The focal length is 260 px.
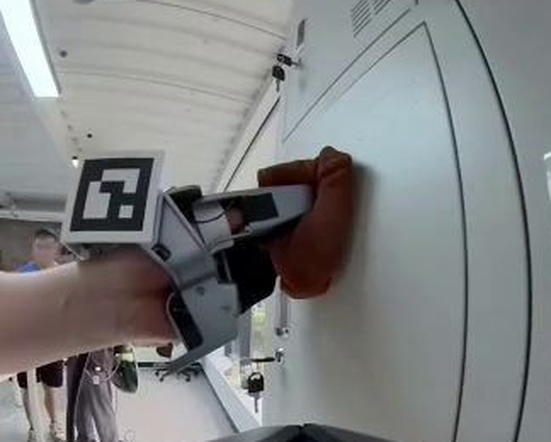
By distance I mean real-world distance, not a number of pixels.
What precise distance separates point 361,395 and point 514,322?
11.9cm

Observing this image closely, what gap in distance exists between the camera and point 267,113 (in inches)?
85.33

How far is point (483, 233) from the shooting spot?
0.347ft

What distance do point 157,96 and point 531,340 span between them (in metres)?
2.68

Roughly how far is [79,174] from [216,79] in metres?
2.24

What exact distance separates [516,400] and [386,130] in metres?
0.19

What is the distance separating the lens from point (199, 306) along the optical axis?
0.546 feet

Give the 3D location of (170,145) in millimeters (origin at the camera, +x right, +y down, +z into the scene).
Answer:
(-1147, -870, 2896)

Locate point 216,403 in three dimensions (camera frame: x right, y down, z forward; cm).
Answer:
(-78.1, 215.3, 257.2)

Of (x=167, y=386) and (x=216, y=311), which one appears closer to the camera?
(x=216, y=311)

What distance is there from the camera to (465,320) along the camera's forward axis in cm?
10.1

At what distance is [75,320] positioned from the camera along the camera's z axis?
0.496 ft

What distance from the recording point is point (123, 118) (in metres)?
2.43

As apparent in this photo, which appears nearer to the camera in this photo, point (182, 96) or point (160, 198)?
point (160, 198)

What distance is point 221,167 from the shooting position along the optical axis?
325.0cm

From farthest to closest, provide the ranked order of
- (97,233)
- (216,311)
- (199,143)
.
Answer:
(199,143) → (216,311) → (97,233)

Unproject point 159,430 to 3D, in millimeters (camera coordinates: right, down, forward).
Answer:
(-1338, 2116, 2035)

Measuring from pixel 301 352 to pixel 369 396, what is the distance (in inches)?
4.14

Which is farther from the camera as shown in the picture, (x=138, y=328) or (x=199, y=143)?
(x=199, y=143)

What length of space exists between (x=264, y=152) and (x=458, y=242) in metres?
2.51

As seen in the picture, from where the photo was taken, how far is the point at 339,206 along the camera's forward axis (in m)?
0.20

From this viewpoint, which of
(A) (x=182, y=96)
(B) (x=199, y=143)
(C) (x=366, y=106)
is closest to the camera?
(C) (x=366, y=106)

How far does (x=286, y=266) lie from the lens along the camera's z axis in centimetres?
20.3
